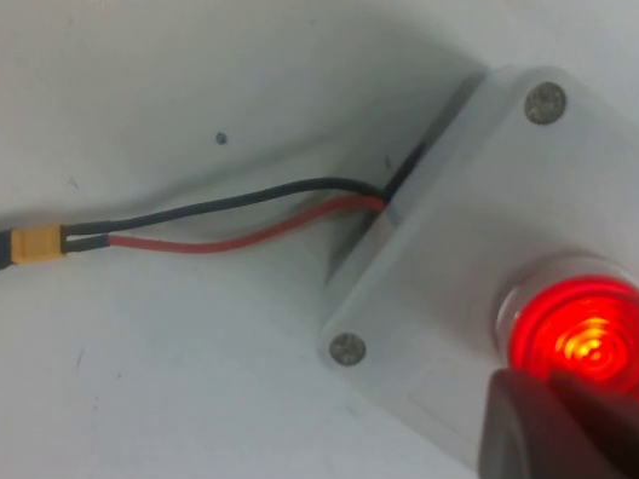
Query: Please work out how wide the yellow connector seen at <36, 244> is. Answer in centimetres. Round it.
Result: approximately 1 centimetre
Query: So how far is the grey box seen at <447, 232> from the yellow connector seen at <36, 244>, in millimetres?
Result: approximately 132 millimetres
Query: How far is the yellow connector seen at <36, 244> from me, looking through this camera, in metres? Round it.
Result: approximately 0.22 metres
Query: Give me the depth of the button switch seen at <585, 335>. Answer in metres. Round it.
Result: approximately 0.13 metres
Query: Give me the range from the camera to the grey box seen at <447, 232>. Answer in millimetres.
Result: approximately 140 millimetres
